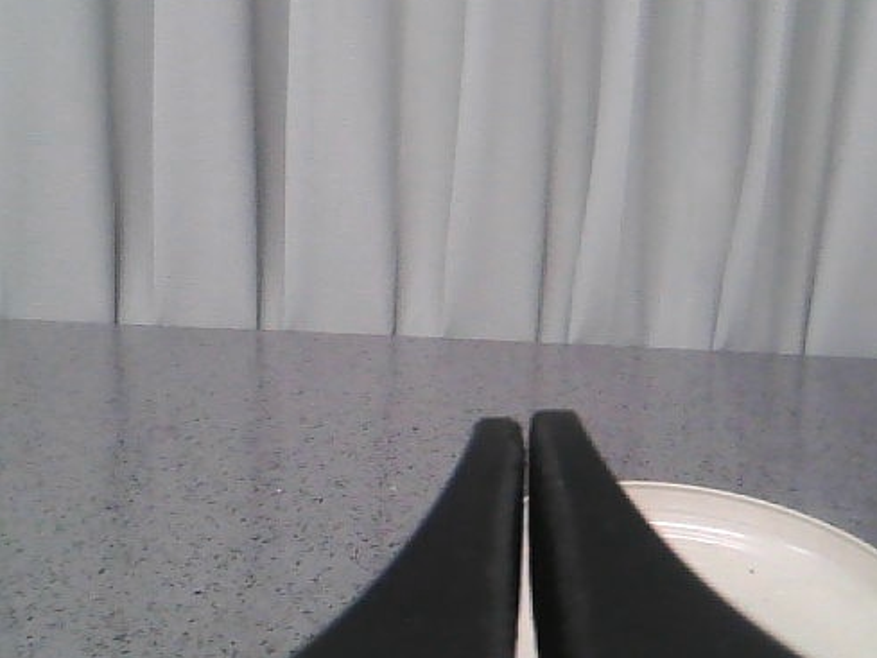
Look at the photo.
Question: Is the pale plate on the gripper's right or left side? Answer in a sentence.
Answer: The side of the gripper that the pale plate is on is the right.

Question: By how much should the gripper move forward to bring its tips level with the pale plate? (in centimetres) Answer in a sentence.
Answer: For the fingertips to be even with the pale plate, the arm must advance 20.4 cm.

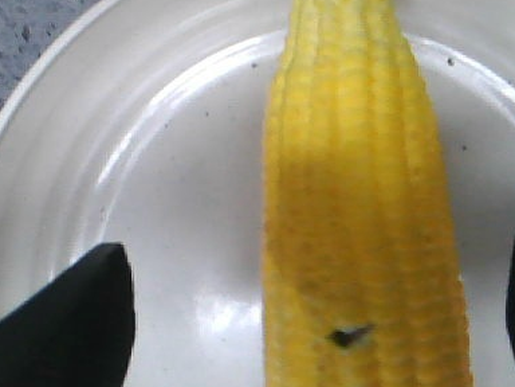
Question: Is the pale plate on the gripper's right or left side? Answer in a sentence.
Answer: The side of the gripper that the pale plate is on is the left.

Question: By how much should the gripper move forward to bring its tips level with the pale plate? (in centimetres) Answer in a sentence.
Answer: For the fingertips to be even with the pale plate, the arm must advance 7.1 cm.

